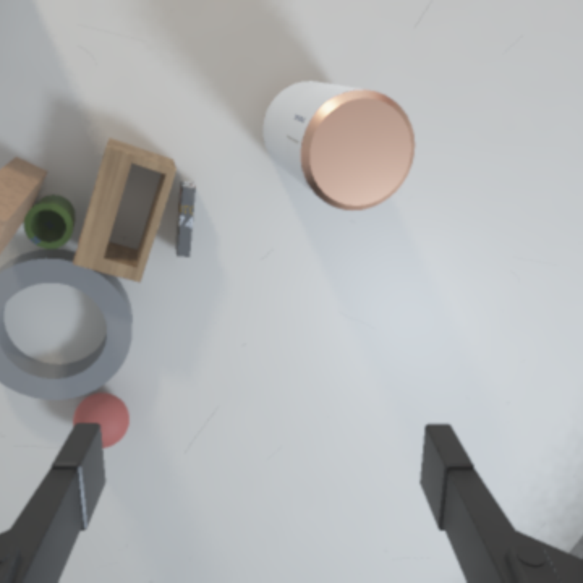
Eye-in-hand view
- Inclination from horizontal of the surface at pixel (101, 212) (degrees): 0
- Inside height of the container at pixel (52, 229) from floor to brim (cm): 2.6
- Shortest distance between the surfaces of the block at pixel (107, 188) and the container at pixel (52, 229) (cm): 0.6
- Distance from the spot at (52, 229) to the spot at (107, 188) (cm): 6.5
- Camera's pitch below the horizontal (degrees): 65
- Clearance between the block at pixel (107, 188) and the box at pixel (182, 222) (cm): 0.9
